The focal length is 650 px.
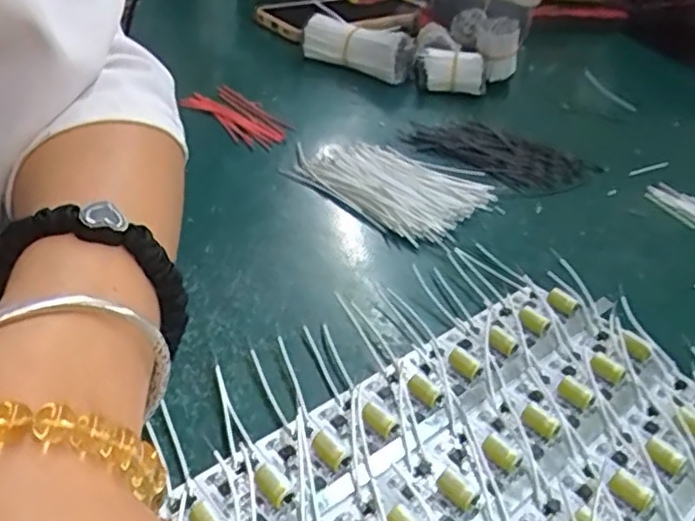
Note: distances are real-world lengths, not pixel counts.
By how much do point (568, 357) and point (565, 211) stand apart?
5.57 inches

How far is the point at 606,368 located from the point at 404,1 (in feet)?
1.96

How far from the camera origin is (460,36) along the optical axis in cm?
58.0

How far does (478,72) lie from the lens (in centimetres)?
52.9

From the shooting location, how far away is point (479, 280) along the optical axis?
307 millimetres

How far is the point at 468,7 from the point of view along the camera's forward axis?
58.9 centimetres

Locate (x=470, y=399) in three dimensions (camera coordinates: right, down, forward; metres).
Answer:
(0.046, 0.052, 0.242)

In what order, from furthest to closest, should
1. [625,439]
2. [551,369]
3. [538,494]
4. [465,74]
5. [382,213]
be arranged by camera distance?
[465,74] > [382,213] > [551,369] > [625,439] > [538,494]

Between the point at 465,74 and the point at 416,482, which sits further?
the point at 465,74

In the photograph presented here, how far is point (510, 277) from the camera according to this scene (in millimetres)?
305

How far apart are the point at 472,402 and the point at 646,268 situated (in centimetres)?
14.4

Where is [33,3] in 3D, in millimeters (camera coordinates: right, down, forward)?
(-110, -90, 227)

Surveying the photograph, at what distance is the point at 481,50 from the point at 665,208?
8.97 inches

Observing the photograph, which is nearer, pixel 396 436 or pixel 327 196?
pixel 396 436

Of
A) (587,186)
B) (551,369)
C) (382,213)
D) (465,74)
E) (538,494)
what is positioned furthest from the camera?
(465,74)

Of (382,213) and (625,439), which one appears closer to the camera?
(625,439)

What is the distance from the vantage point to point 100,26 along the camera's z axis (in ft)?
0.85

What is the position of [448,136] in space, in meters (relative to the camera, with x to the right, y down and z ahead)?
(0.071, -0.087, 0.454)

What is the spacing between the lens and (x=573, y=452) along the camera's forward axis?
0.736 feet

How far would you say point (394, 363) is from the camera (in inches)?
10.01

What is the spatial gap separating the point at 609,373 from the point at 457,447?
0.239 feet

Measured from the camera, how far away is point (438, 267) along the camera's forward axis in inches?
12.40

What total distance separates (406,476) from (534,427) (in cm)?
5.1
